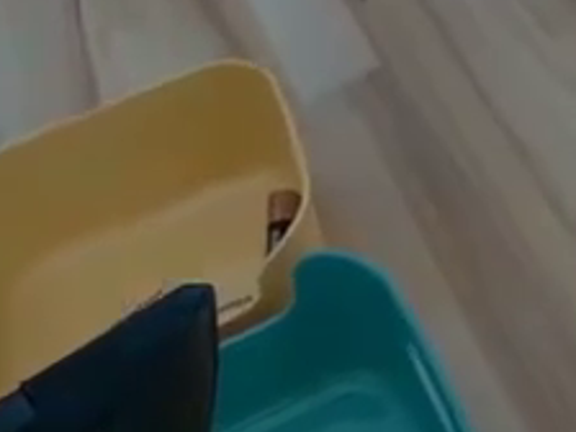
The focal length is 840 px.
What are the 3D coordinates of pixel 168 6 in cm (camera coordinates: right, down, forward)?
(-6.7, -11.8, 47.1)

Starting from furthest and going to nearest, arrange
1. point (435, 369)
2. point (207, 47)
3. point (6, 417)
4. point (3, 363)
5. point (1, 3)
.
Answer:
1. point (1, 3)
2. point (207, 47)
3. point (3, 363)
4. point (435, 369)
5. point (6, 417)

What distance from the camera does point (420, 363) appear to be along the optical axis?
9.51 inches

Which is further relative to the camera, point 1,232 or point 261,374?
point 1,232

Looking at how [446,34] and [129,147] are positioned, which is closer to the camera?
[129,147]

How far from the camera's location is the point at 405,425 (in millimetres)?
273

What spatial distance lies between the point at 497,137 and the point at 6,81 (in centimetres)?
28.6

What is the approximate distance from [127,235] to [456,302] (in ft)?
0.48

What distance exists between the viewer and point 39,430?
70 mm

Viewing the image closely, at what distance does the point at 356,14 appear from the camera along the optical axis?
0.41 metres

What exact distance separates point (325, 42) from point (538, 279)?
171mm

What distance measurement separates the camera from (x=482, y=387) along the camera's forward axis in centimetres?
27.6

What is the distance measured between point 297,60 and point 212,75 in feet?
0.29

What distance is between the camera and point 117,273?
13.96 inches

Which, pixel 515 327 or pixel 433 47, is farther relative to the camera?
pixel 433 47

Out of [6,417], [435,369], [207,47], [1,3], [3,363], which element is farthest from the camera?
[1,3]

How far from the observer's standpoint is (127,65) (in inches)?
17.71

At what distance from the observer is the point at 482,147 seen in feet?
1.10

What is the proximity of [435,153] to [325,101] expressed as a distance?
65 mm

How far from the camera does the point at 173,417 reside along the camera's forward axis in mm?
88

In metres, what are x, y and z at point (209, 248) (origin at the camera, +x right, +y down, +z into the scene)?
(-0.031, 0.013, 0.347)

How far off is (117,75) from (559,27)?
0.744 ft

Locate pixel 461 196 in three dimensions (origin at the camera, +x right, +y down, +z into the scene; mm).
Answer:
(68, -8, 325)
